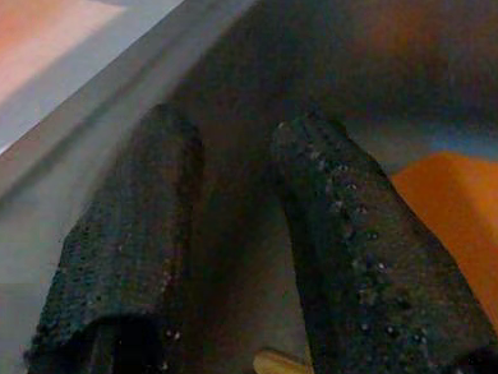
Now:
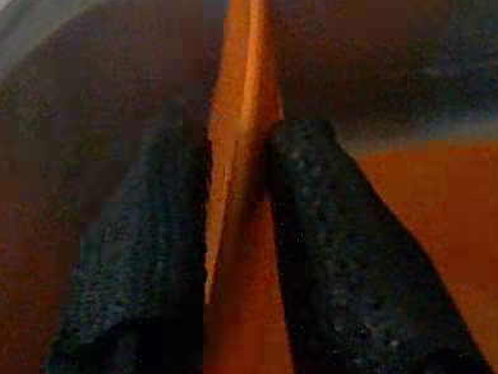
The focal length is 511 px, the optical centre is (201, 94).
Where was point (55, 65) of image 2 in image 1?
[291, 2]
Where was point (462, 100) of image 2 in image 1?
out of view
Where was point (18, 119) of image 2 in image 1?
[259, 36]
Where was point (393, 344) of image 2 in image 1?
on the gripper
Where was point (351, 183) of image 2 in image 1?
on the gripper
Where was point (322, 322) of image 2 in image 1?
on the gripper
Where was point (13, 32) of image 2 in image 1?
out of view
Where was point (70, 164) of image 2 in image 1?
[280, 87]
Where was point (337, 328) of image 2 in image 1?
on the gripper
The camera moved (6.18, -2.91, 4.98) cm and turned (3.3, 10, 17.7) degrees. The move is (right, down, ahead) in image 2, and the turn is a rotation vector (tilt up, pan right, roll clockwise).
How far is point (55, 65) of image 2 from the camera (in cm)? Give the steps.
In image 1: (291, 2)
Lens distortion: small
Corrected for the turn = (291, 2) rotated by (-3.3, -10, -17.7) degrees = (175, 24)
Parallax in x = 175 - 55 = 120 px
Pixels from centre = 175 - 201 = -26 px
Depth = (focal length * move right - pixels from centre * move ahead) / parallax = (511 * 6.18 - (-26) * 4.98) / 120 = (3157.98 - (-129.48)) / 120 = 3287.46 / 120 = 27.4 cm
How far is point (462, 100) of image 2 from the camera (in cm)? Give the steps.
In image 1: out of view, so can't triangulate
Depth ≈ 32.7 cm
